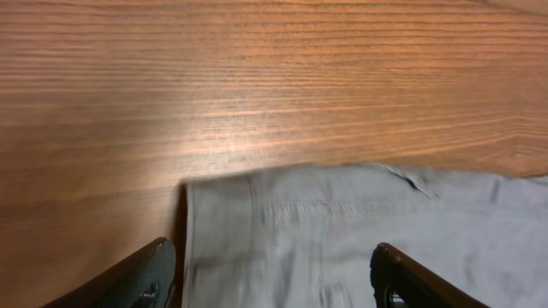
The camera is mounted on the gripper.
**Question:** The grey cloth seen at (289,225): left or right of the hand?
**Answer:** right

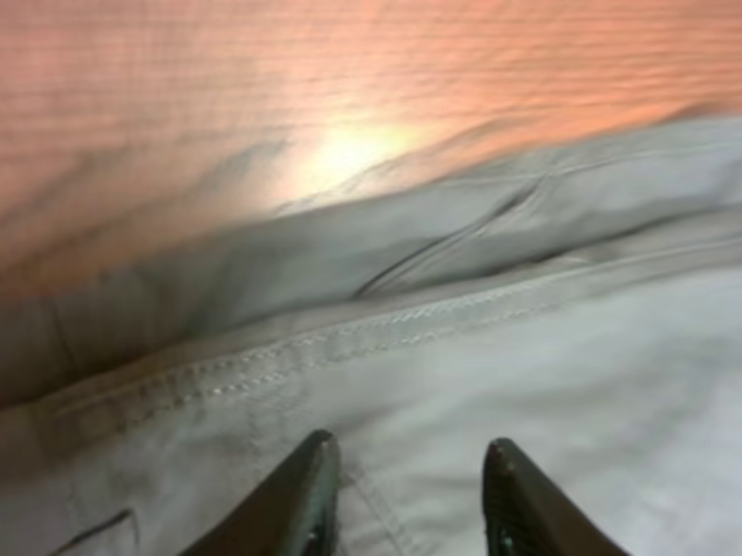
**Question:** The grey cloth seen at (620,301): left or right of the hand?
**Answer:** right

